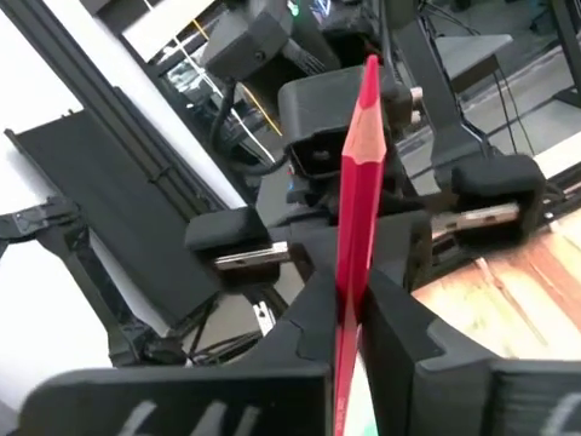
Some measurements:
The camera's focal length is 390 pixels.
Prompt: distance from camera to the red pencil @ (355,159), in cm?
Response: 7.6

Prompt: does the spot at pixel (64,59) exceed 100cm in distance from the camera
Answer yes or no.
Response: no

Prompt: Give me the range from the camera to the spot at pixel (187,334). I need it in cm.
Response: 334.1

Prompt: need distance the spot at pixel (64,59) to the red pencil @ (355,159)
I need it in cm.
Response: 52.2

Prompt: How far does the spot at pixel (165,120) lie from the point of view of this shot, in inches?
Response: 143.9

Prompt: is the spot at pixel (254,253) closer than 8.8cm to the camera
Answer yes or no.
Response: no

